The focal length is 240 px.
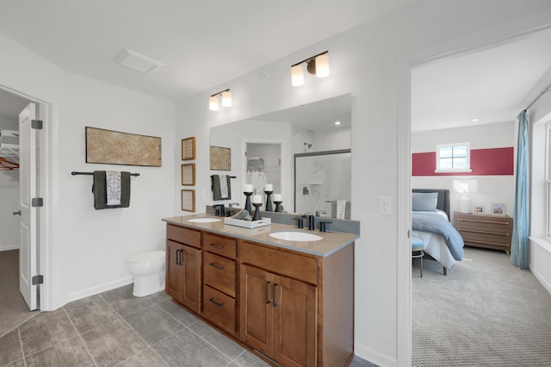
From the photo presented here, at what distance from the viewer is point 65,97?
8.21ft

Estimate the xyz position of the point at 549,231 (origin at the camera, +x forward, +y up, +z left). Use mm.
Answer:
(3240, -648, -3719)

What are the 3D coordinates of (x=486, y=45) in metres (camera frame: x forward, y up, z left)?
(1.36, 0.79, -1.21)

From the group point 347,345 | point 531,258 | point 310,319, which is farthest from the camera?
point 531,258

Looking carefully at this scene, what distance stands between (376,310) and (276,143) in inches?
62.7

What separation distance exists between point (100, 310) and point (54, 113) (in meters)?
2.02

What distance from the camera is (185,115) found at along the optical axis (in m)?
3.30

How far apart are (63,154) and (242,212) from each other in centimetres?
200

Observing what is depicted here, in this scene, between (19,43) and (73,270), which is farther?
(73,270)

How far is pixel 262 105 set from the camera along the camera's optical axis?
2395 millimetres

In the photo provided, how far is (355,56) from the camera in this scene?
180cm

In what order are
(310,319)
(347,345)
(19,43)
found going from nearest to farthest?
(310,319), (347,345), (19,43)

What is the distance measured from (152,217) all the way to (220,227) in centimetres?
164

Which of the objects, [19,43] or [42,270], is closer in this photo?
[19,43]

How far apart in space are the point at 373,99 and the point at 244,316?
6.04 feet

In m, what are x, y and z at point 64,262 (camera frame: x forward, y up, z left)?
(2.51, -0.83, 2.22)

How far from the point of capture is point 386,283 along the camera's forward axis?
5.43 ft

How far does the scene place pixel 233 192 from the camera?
2.70 m

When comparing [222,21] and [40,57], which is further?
[40,57]

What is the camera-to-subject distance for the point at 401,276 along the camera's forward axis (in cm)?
160

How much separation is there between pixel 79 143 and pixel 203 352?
250 cm

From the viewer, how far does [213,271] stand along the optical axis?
79.0 inches

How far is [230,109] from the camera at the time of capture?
2.72m
